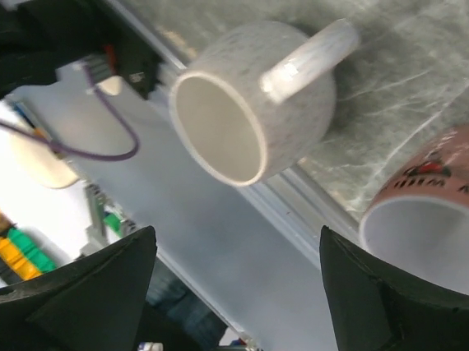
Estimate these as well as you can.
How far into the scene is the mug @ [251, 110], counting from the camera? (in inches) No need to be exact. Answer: Roughly 7 in from the viewpoint.
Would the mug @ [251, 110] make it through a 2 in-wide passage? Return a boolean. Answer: false
